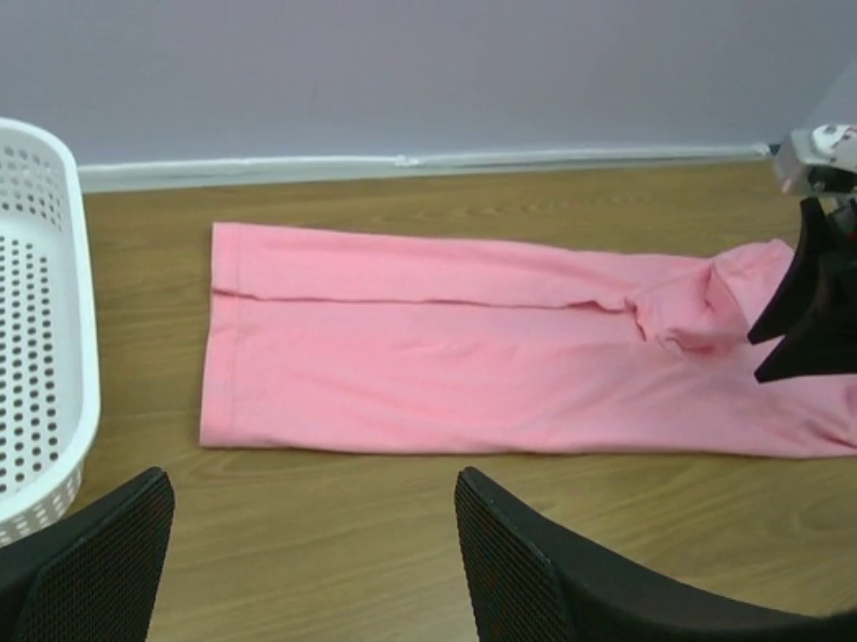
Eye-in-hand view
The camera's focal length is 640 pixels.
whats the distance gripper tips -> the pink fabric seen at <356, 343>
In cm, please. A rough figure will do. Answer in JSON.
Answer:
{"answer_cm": 38}
